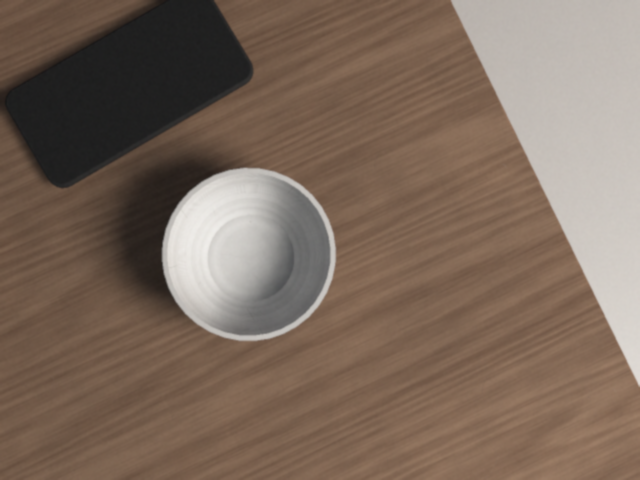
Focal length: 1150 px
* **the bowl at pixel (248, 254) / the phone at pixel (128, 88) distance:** 13 cm
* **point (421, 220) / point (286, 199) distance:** 9 cm
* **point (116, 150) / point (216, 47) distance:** 9 cm
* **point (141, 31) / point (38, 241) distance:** 15 cm
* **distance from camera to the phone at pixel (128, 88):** 73 cm
